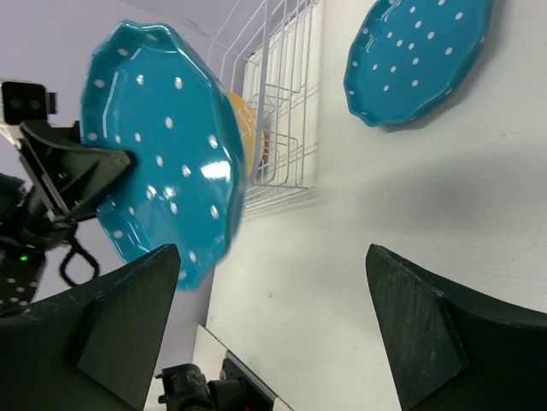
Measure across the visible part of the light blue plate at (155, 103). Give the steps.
Physical size ≈ 17.7 cm
Edges: (138, 24), (191, 287)
Size in pixels = √((191 - 138)² + (287 - 24)²) = 268 px
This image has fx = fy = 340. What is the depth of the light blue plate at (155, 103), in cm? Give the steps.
Distance = focal length × physical size / size in pixels = 340 × 17.7 / 268 = 22.5 cm
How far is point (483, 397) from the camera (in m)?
0.07
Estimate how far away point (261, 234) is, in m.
0.66
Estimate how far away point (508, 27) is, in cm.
30.6
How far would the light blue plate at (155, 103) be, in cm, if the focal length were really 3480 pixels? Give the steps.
Distance = focal length × physical size / size in pixels = 3480 × 17.7 / 268 = 229.8 cm
